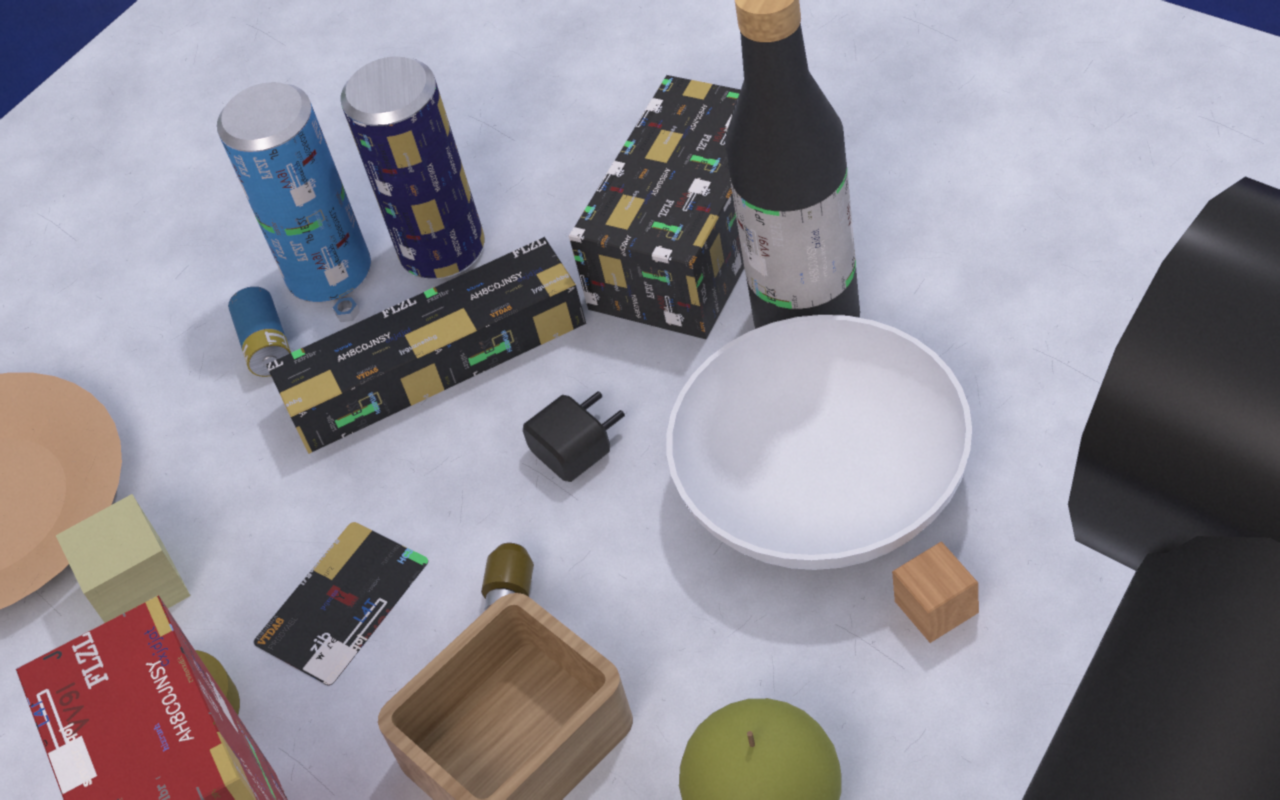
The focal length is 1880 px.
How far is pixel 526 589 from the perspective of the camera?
3.118 feet

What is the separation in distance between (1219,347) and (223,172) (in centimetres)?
88.2

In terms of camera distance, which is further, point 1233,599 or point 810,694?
point 810,694

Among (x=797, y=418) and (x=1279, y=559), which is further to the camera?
(x=797, y=418)

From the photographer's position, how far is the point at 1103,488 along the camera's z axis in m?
0.444

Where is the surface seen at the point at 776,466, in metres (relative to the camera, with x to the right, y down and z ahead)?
(0.072, 0.035, 0.988)

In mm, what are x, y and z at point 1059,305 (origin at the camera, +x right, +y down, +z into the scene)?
(230, -52, 1030)

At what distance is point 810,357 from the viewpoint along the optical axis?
3.304 feet

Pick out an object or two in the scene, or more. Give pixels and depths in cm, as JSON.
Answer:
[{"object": "battery", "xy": [258, 328], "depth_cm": 107.5}, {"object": "charger", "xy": [569, 436], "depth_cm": 99.2}]

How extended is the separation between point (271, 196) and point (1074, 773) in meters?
0.706

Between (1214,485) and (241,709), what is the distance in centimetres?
63.7

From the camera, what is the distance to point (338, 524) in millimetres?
1013

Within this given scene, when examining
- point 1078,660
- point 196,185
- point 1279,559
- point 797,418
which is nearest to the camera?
point 1279,559

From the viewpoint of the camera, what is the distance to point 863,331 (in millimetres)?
993

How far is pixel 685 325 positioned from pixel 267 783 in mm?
353

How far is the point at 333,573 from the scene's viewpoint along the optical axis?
0.992 metres

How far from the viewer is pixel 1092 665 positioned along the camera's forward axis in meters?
0.449

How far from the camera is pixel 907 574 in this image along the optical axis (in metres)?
0.906
